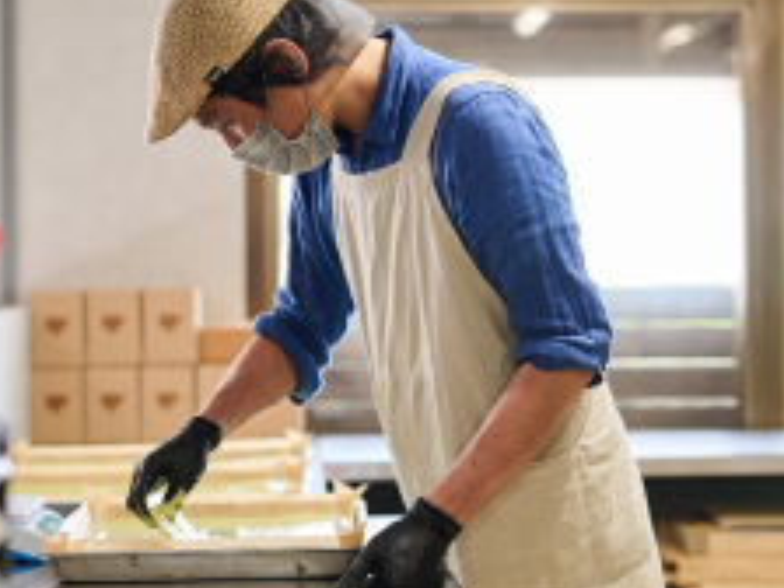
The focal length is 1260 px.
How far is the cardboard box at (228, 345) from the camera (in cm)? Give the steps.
Edges: (198, 336), (251, 336)
Actual size: about 13.0 cm
Size in the image = 251 - 198 = 53 px
Distance = focal length * actual size / size in the image = 1260 * 13.0 / 53 = 309.1 cm
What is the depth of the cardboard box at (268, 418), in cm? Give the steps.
Edges: (232, 433), (303, 416)
Actual size: about 17.6 cm
Size in the image = sqrt((303 - 232)^2 + (433 - 416)^2) = 73 px
Distance = focal length * actual size / size in the image = 1260 * 17.6 / 73 = 303.8 cm
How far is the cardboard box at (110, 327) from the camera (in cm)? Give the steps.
Edges: (113, 289), (113, 366)
Actual size: about 18.9 cm
Size in the image = 366 - 289 = 77 px
Distance = focal length * actual size / size in the image = 1260 * 18.9 / 77 = 309.3 cm
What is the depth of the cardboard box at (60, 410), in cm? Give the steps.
Edges: (57, 368), (57, 443)
Actual size: about 18.4 cm
Size in the image = 443 - 368 = 75 px
Distance = focal length * actual size / size in the image = 1260 * 18.4 / 75 = 309.1 cm
